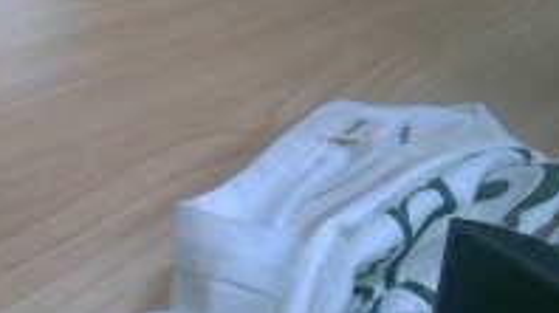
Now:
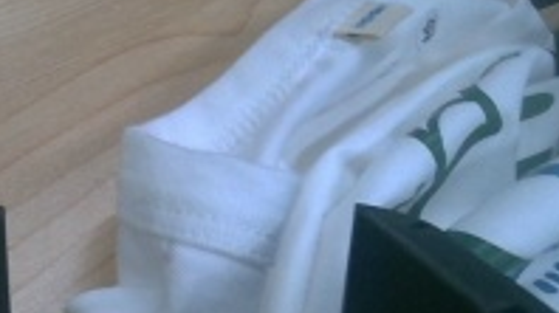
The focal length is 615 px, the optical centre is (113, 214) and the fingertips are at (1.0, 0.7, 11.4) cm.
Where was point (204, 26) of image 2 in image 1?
[238, 126]
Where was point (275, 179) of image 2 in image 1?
[281, 239]
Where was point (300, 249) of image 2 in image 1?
[303, 289]
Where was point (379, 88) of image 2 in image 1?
[370, 176]
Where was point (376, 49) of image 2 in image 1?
[359, 150]
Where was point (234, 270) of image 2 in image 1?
[251, 298]
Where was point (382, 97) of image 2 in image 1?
[373, 182]
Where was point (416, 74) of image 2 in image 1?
[402, 165]
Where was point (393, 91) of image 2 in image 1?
[383, 178]
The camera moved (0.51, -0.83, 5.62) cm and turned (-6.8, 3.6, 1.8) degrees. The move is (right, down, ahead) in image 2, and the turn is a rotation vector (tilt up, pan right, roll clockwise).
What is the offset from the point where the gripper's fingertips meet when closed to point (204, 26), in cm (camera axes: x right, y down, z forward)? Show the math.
Match in image 1: (238, 126)
Lens distortion: small
With the camera's turn undone = (238, 126) rotated by (6.8, -3.6, -1.8) degrees = (197, 48)
Disparity in y = 48 - 26 = 22 px
Pixels from centre = 48 - 214 = -166 px
Depth = (focal length × move down - pixels from centre × move ahead) / disparity = (615 × (-0.83) - (-166) × 5.62) / 22 = (-510.45 - (-932.92)) / 22 = 422.47 / 22 = 19.2 cm
Right of the camera = (x - centre x) × depth / focal length = (204 - 113) × 19.2 / 615 = 2.8 cm
Down from the camera = (y - centre y) × depth / focal length = (26 - 214) × 19.2 / 615 = -5.9 cm
From the fingertips = (right, down, depth) - fingertips = (2.8, -5.9, 19.2) - (1.0, 0.7, 11.4) = (1.8, -6.6, 7.8) cm
Would closing now pinch that exact spot? no
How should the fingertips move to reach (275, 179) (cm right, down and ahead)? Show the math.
Match in image 1: (281, 239)
Lens distortion: small
With the camera's turn undone = (281, 239) rotated by (6.8, -3.6, -1.8) degrees = (240, 161)
Disparity in x = 240 - 275 = -35 px
Pixels from centre = 240 - 113 = 127 px
Depth = (focal length × move right - pixels from centre × move ahead) / disparity = (615 × 0.51 - 127 × 5.62) / (-35) = (313.65 - 713.74) / (-35) = -400.09 / (-35) = 11.4 cm
Right of the camera = (x - centre x) × depth / focal length = (275 - 113) × 11.4 / 615 = 3.0 cm
Down from the camera = (y - centre y) × depth / focal length = (179 - 214) × 11.4 / 615 = -0.6 cm
From the fingertips = (right, down, depth) - fingertips = (3.0, -0.6, 11.4) - (1.0, 0.7, 11.4) = (2.0, -1.3, 0.0) cm
Would closing now pinch that exact spot? maybe
